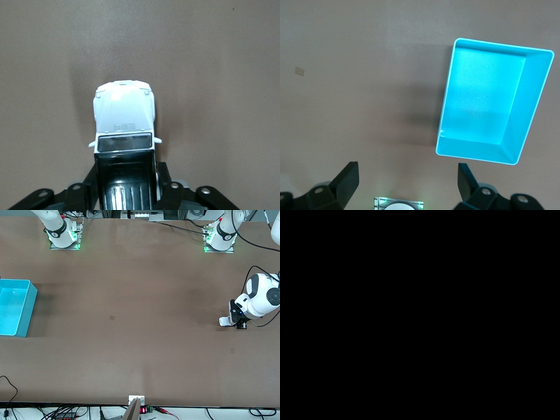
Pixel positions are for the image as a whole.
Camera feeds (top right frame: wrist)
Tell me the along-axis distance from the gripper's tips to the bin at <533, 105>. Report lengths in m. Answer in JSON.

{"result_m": 0.28}

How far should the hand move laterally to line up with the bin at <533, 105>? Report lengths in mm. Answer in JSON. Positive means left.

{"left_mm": -308}

